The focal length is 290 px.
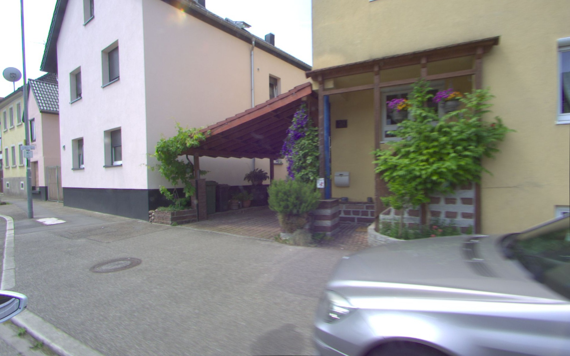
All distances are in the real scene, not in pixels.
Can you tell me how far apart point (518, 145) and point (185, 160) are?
8780 mm

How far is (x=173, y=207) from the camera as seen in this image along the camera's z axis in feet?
27.9

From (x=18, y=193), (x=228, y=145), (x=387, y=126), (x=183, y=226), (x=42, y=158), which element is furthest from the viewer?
(x=18, y=193)

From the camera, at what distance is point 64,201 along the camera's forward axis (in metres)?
16.0

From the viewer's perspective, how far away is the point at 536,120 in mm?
4969

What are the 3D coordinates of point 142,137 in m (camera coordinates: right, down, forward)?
(-4.40, -1.37, 8.99)

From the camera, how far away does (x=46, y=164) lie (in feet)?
57.3

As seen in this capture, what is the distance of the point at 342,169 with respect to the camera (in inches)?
309

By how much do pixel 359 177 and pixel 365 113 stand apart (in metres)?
1.60

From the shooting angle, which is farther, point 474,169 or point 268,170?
point 268,170

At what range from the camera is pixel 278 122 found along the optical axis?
861 cm

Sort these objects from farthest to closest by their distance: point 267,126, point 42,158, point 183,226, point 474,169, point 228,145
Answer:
point 42,158
point 228,145
point 267,126
point 183,226
point 474,169

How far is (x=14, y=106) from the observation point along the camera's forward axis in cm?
2240

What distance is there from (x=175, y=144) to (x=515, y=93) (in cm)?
786

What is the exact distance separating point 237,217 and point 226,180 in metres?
2.22

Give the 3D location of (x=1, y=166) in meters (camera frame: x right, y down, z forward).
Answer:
(-25.85, -1.49, 26.51)

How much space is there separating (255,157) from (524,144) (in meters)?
8.02

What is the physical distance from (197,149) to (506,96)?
305 inches

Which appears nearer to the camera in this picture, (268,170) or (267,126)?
(267,126)

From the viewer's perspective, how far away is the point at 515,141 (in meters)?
5.10

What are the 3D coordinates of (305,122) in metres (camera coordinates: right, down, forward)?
(0.46, -1.33, 6.66)

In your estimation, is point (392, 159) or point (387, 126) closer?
point (392, 159)

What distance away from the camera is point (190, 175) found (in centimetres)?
962
